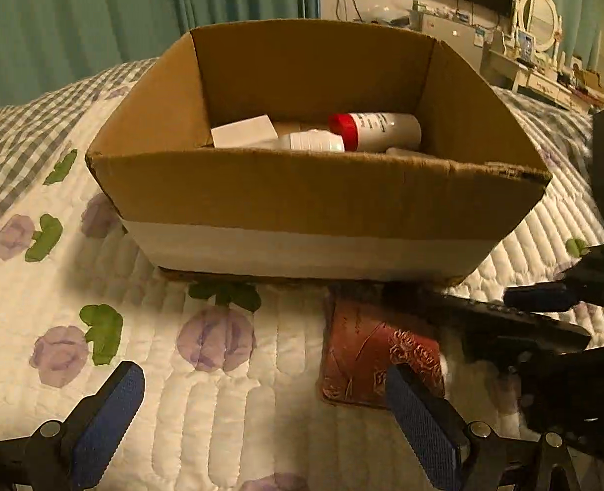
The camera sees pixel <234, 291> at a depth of 19.3 cm.
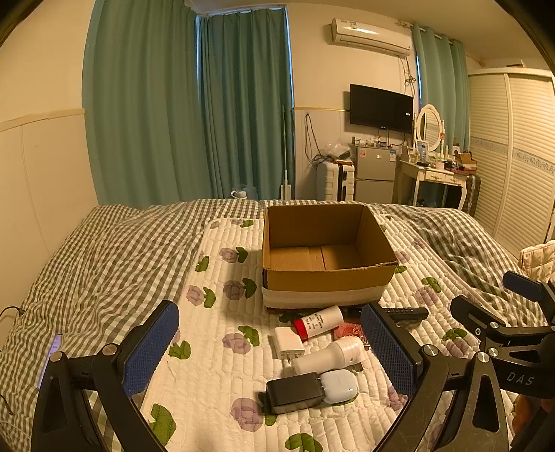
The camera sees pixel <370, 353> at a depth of 28.8 cm.
